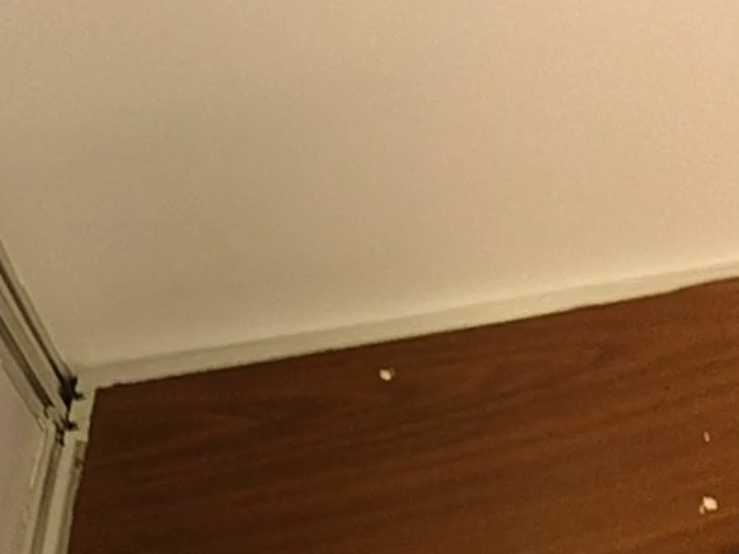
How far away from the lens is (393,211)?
1.330 feet

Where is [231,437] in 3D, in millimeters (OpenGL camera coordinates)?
(-84, -98, -367)

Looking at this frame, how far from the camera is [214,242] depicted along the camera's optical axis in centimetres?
40.0

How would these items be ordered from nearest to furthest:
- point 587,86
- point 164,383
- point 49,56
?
1. point 49,56
2. point 587,86
3. point 164,383

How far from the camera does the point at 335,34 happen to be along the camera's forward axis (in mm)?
335

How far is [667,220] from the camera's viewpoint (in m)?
0.44

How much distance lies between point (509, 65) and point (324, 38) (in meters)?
0.11

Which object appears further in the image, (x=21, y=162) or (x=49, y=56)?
(x=21, y=162)

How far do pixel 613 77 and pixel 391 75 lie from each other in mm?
144

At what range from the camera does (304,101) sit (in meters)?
0.35

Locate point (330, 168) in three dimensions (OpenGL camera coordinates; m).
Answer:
(-0.024, 0.067, -0.382)

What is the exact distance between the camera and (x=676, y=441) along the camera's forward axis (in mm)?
333

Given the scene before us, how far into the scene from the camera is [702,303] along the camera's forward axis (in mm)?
422

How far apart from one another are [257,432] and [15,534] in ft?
0.59

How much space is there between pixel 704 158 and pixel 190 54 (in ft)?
1.17

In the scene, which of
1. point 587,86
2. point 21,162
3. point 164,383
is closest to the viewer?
point 21,162

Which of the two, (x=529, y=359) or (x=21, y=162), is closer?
(x=21, y=162)

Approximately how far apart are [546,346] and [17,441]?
1.227ft

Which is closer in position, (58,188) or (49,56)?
(49,56)

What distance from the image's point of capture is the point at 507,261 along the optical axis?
0.44 metres

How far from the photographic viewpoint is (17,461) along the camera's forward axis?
0.38 metres

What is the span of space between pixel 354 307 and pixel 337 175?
0.339ft

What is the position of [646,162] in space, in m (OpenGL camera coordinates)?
(0.195, 0.082, -0.408)
